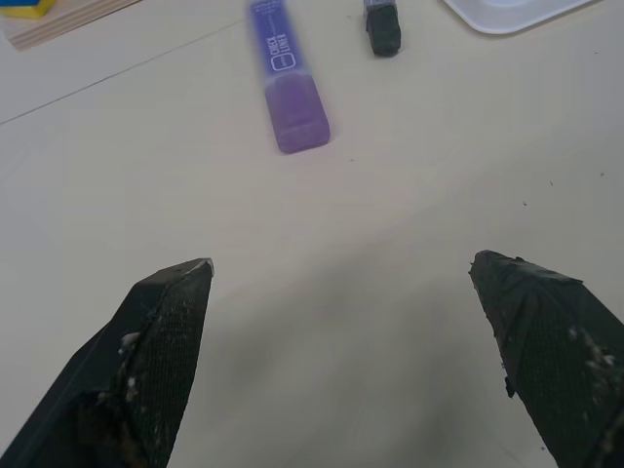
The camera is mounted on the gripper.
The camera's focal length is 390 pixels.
(1) I want the depth gap: how far behind pixel (193, 335) is pixel (276, 271)?
A. 7.1 centimeters B. 14.5 centimeters C. 1.7 centimeters D. 3.5 centimeters
Solution: A.
(2) Find the depth of pixel (317, 104).
A. 68.2 centimeters B. 130.0 centimeters C. 18.8 centimeters D. 35.8 centimeters
Solution: C.
(3) Give me the direct distance from the highlighter at (289, 76) to pixel (279, 80).
Solution: 0.5 centimeters
(4) Estimate the distance from the camera to pixel (279, 80).
A. 13.9 centimeters B. 9.8 centimeters C. 19.5 centimeters
Solution: C.
(5) How far into the scene is the highlighter at (289, 76), counting from the camera?
A. 9.4 centimeters B. 19.5 centimeters
Solution: B.
